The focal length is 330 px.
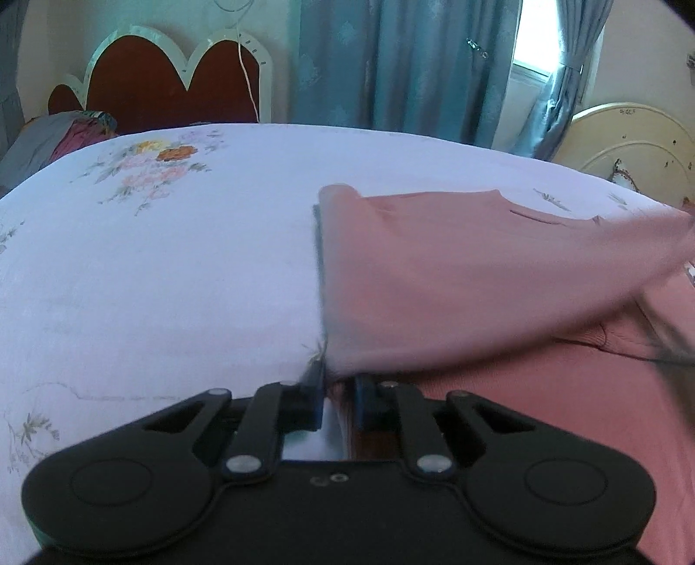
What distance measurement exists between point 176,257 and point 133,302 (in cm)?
5.1

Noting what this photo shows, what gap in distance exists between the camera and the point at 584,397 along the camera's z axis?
0.477 ft

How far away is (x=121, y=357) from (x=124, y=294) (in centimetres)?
5.4

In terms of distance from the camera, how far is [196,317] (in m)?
0.176

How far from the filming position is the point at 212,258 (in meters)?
0.217

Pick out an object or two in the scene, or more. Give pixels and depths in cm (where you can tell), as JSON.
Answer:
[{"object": "cream footboard", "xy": [630, 144]}, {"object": "white flowered bedsheet", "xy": [152, 270], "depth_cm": 20.3}, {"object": "pink garment", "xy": [456, 278], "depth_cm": 20.4}]

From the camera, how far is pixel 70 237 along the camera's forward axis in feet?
0.734

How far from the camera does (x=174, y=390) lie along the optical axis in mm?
140

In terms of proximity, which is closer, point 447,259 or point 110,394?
point 110,394

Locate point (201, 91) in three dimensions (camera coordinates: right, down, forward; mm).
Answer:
(-587, -883, 1100)

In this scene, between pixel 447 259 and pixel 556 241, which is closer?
pixel 447 259

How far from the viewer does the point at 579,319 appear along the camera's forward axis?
17.9 cm

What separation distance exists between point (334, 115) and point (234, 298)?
1.200 metres

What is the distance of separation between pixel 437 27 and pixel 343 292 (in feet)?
4.123

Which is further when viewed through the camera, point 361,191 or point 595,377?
point 361,191

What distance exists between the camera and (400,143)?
0.444 meters

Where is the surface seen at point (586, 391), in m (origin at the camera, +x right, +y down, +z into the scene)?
(0.150, 0.057, 0.148)

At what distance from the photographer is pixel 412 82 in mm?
1041
